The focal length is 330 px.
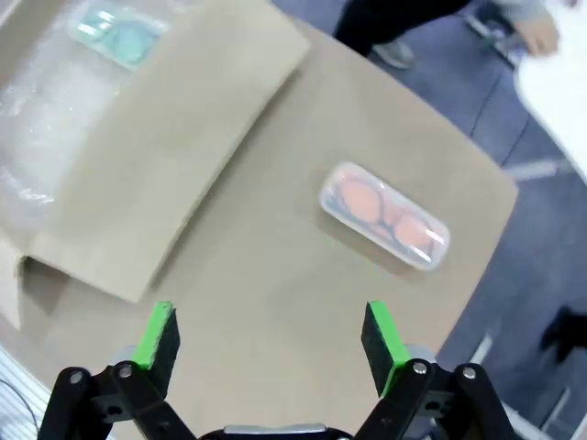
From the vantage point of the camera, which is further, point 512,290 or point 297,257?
point 512,290

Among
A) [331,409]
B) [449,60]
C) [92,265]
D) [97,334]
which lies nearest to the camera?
[92,265]

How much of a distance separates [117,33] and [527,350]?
2.037 meters

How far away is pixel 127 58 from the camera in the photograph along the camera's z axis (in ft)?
1.037

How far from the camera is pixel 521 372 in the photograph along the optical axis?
138.4cm

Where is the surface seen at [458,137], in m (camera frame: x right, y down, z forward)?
(0.218, -0.119, 0.393)

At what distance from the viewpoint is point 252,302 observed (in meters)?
0.362

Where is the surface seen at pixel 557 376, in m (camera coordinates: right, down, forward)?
(1.634, 0.929, 1.427)

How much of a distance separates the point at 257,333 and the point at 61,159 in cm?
31.4

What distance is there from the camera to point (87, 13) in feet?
1.043

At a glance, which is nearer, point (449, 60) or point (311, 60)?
point (311, 60)

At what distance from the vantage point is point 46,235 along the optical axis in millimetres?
244

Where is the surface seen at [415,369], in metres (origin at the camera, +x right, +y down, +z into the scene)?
(0.038, 0.045, 0.093)

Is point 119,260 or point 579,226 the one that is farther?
point 579,226

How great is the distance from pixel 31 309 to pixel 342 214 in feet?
1.380

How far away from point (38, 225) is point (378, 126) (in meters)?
0.423

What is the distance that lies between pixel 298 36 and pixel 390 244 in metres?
0.261

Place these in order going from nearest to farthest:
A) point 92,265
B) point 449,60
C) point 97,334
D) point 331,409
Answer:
point 92,265
point 97,334
point 331,409
point 449,60

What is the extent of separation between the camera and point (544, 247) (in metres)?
1.393

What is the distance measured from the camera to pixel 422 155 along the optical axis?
1.266ft

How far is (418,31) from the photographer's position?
133.8 cm

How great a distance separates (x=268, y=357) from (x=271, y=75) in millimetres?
315

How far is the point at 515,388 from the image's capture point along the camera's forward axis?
1382 mm
